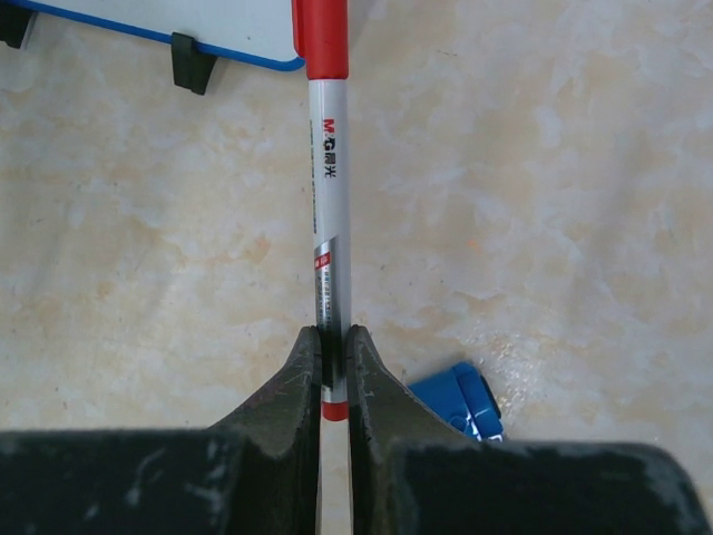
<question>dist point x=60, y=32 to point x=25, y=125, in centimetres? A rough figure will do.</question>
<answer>7 centimetres.</answer>
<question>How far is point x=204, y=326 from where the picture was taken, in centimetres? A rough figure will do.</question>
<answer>31 centimetres.</answer>
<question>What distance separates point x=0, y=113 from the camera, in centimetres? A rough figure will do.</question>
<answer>34 centimetres.</answer>
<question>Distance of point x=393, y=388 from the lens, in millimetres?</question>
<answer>94 millimetres.</answer>
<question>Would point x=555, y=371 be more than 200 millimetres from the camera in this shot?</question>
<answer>Yes.</answer>
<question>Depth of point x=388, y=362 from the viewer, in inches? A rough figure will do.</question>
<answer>11 inches.</answer>
